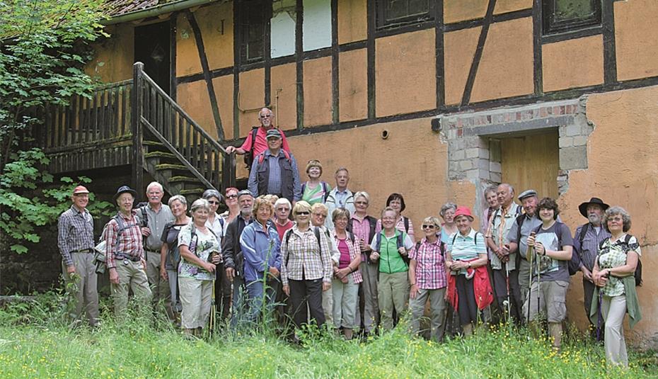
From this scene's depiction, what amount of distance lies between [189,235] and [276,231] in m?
0.90

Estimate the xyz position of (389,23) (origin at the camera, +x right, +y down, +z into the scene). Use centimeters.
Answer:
(81, -222, 1224)

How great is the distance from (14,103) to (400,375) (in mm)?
8436

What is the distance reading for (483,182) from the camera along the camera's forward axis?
11508 millimetres

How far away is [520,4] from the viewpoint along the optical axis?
1108 centimetres

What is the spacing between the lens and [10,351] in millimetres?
7727

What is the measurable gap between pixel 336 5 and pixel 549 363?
259 inches

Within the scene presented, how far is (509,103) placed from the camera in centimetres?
1116

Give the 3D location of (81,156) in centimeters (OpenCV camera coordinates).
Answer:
(-361, -48, 1334)

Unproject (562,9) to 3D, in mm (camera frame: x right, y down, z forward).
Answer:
(2755, -2124, 10812)

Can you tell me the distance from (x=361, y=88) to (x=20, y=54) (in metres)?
5.26

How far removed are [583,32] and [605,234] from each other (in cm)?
253

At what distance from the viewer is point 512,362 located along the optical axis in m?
8.04

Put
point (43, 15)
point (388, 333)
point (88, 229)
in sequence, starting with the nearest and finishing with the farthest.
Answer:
point (388, 333), point (88, 229), point (43, 15)

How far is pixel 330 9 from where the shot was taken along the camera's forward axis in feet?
42.1

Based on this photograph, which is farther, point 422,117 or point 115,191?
point 115,191

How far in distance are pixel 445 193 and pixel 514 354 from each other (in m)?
3.73

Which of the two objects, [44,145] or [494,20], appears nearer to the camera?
[494,20]

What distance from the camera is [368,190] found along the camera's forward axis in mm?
12234

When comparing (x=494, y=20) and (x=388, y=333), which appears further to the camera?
(x=494, y=20)

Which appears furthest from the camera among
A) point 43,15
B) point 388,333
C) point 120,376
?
point 43,15

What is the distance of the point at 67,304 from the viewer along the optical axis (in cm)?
1010

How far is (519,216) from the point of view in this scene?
9.75 metres
